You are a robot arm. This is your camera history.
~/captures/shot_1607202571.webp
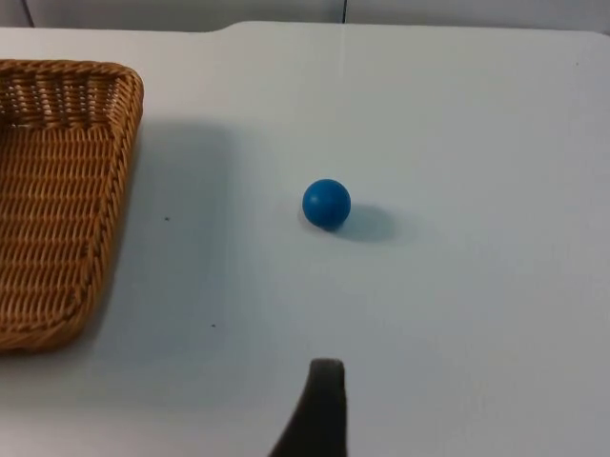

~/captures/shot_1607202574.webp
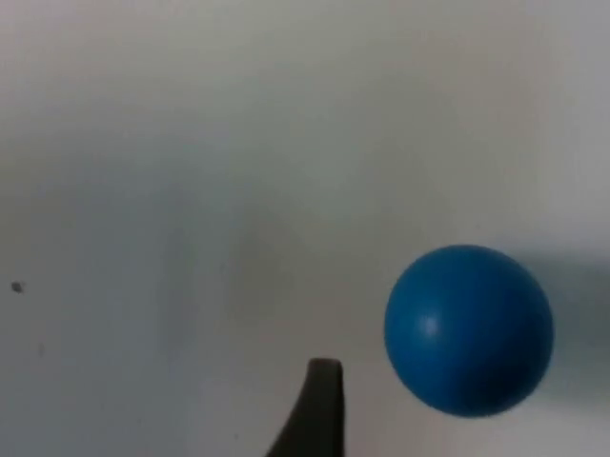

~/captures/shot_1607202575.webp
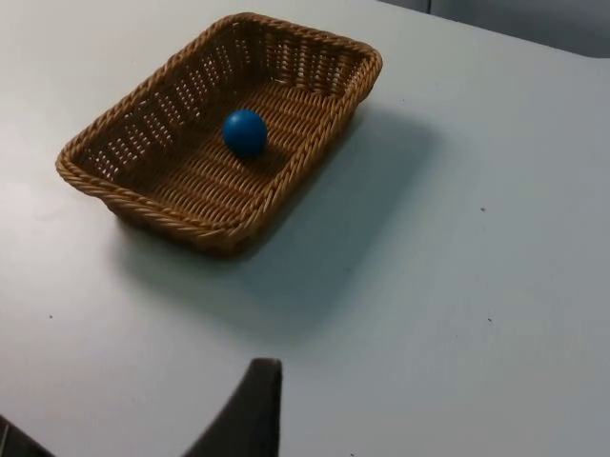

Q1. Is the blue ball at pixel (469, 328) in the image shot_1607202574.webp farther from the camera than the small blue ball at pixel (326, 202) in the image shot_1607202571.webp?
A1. No.

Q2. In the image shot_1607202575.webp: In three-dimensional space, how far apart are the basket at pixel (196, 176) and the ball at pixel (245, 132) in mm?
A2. 65 millimetres.

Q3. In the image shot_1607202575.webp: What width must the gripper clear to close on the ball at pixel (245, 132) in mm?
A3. 43 millimetres.

